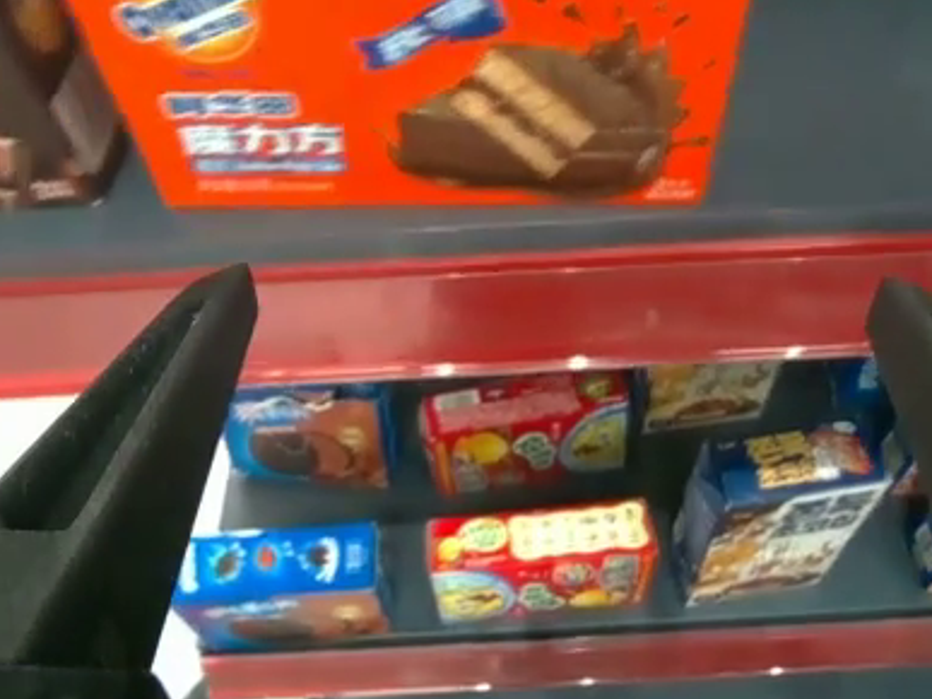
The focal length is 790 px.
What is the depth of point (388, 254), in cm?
22.2
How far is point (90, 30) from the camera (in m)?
0.188
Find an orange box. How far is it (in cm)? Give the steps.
Position in the image: (393, 54)
Opposite edges: (95, 54), (735, 54)
Size in pixels = 735 - 95 = 640 px
True size ~ 15.6 cm
Depth = focal length * true size / size in pixels = 790 * 15.6 / 640 = 19.3 cm
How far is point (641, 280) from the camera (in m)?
0.220
